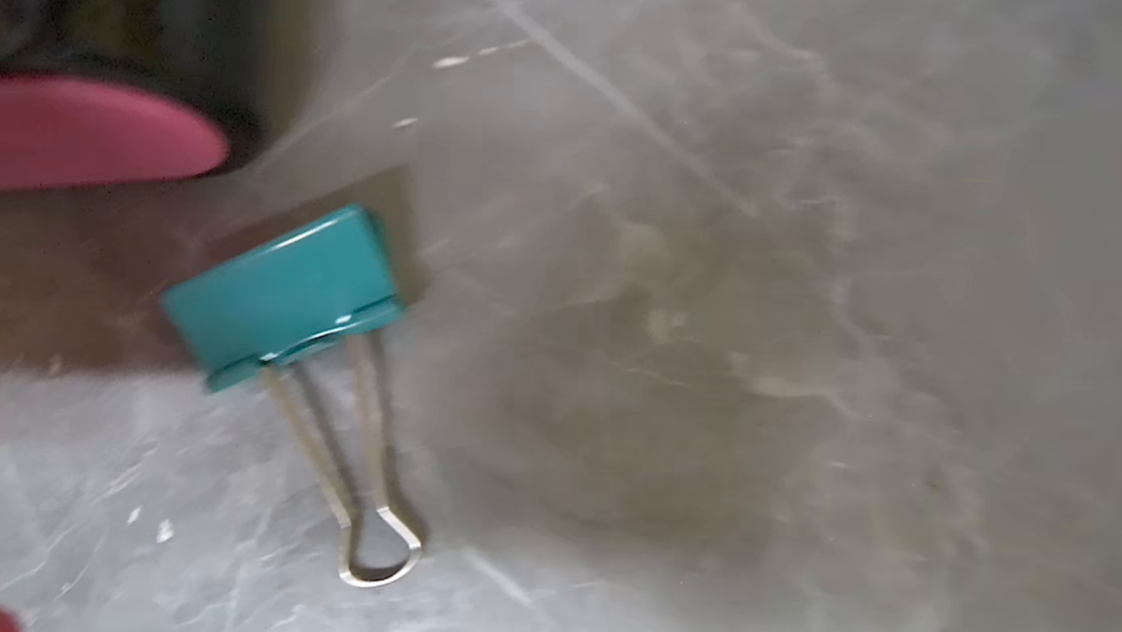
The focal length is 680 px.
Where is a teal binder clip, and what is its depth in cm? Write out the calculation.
Location: (305, 294)
Opposite edges: (261, 247), (409, 569)
Apparent size = √((409 − 261)² + (569 − 247)²) = 354 px
True size ≈ 7.9 cm
Depth = focal length × true size ÷ apparent size = 680 × 7.9 ÷ 354 = 15.2 cm
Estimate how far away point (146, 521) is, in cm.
17.7
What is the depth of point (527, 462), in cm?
16.0
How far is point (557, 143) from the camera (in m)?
0.16
